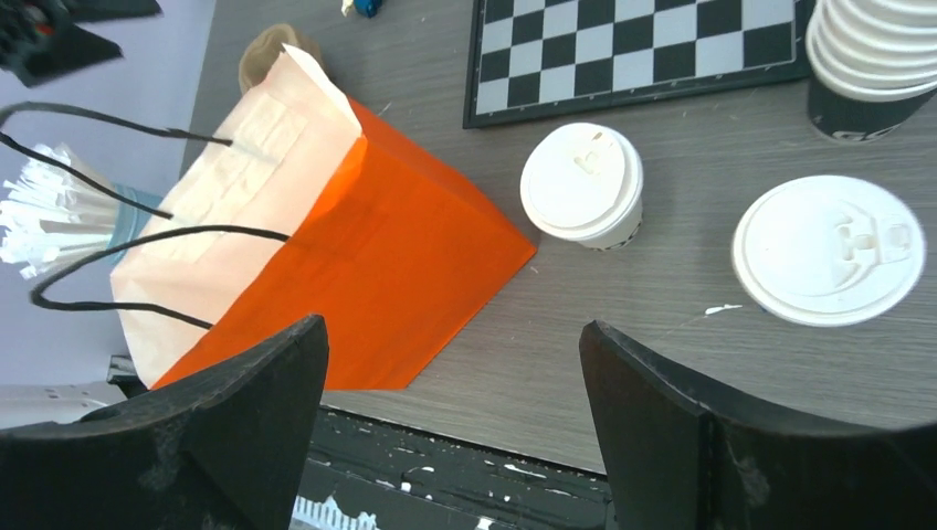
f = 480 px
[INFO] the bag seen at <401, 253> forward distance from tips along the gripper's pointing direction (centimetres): 14
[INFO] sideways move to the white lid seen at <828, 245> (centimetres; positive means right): 21
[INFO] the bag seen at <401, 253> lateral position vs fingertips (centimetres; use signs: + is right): -4
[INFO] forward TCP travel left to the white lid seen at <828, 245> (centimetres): 10
